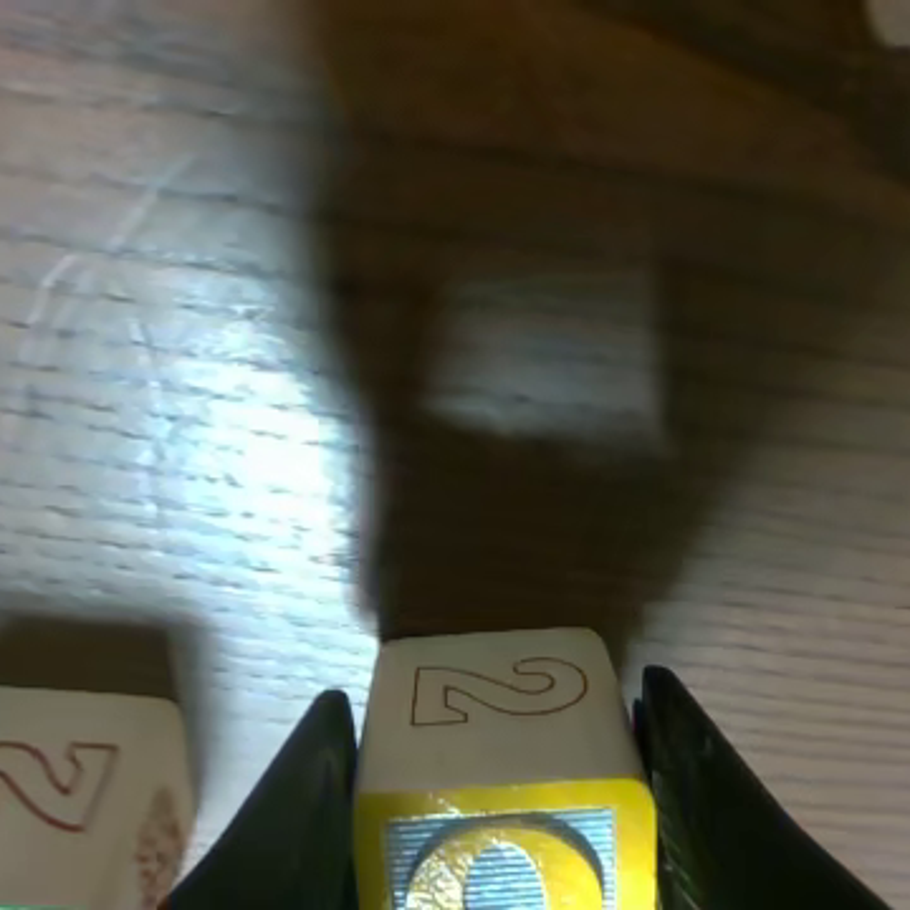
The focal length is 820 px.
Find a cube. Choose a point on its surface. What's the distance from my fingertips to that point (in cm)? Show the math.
Where the fingertips would meet: at (470, 752), depth ~ 9.5 cm
Cube: at (506, 805), depth ~ 7.8 cm
Ahead = object depth - fingertip depth = 7.8 - 9.5 = -1.7 cm
Right of the fingertips ~ 0.3 cm
Down from the fingertips ~ -0.1 cm
Distance = sqrt(ahead**2 + right**2 + down**2) = sqrt((-1.7)**2 + 0.3**2 + (-0.1)**2) = 1.7 cm
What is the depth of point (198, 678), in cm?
11.1
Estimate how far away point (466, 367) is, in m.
0.087
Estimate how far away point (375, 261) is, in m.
0.081
